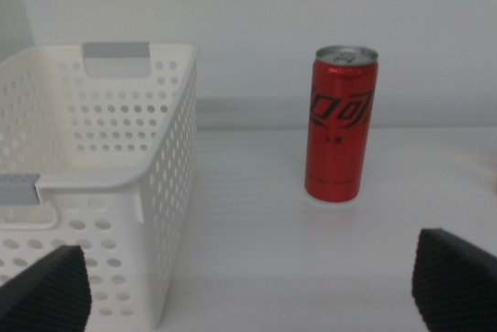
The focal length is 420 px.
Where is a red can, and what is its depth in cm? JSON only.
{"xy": [345, 64], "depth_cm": 34.9}
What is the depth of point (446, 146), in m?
0.527
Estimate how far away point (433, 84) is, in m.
0.595
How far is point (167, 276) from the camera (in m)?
0.328
